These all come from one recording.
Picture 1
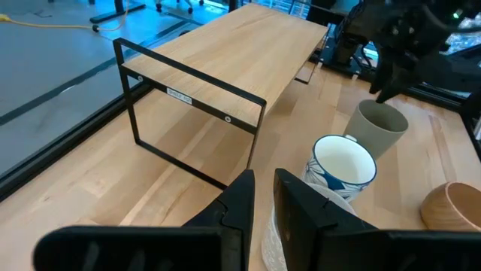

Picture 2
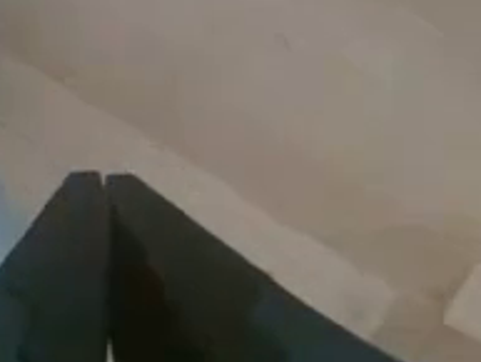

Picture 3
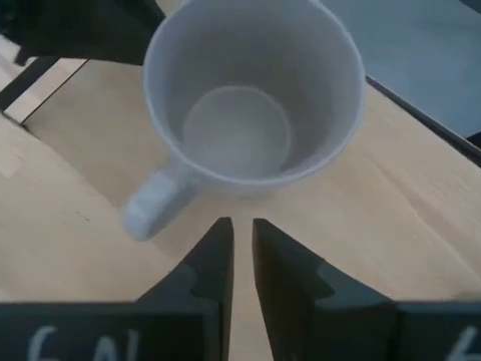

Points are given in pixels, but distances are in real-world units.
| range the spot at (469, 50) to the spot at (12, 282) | 1744 millimetres |
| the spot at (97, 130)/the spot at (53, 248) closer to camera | the spot at (97, 130) |
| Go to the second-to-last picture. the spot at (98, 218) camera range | 90 millimetres |
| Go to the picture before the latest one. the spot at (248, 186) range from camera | 236 millimetres |
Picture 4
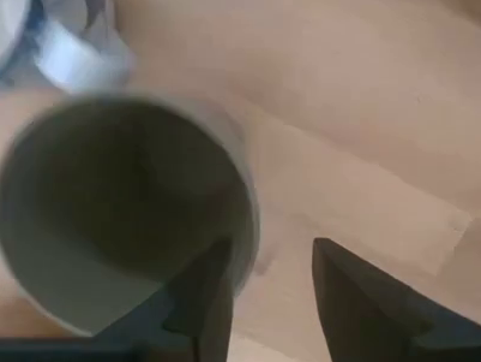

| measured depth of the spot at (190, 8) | 215 millimetres |
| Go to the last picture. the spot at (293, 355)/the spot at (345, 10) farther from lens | the spot at (293, 355) |
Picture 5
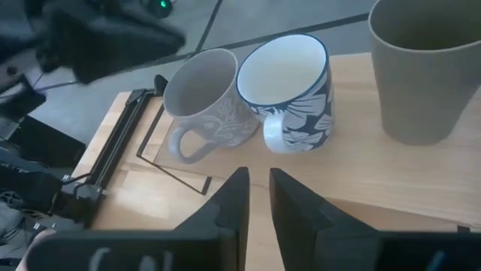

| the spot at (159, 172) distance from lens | 582 millimetres |
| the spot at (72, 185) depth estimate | 604 millimetres |
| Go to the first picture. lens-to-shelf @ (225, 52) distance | 382 millimetres |
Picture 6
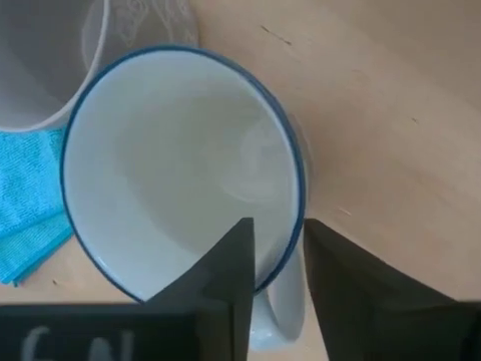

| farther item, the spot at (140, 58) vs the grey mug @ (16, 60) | the grey mug @ (16, 60) |
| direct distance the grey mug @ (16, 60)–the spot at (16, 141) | 92 millimetres |
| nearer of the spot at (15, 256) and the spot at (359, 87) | the spot at (359, 87) |
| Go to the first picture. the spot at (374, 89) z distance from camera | 392 millimetres |
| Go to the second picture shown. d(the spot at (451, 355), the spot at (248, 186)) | 80 millimetres |
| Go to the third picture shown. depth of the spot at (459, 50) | 1417 millimetres |
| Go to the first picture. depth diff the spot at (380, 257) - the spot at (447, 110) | -628 millimetres |
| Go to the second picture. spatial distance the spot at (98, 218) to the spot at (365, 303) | 172 millimetres |
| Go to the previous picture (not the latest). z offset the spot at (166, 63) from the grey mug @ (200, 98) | 2297 millimetres |
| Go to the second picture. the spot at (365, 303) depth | 252 millimetres |
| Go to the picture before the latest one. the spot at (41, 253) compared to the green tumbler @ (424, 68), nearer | the spot at (41, 253) |
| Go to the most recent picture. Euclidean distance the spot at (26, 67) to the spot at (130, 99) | 104 millimetres |
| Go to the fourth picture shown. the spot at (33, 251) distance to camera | 124 millimetres |
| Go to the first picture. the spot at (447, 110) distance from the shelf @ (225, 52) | 658 millimetres |
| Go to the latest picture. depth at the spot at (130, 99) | 116 millimetres |
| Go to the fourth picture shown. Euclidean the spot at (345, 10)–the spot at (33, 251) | 189 millimetres |
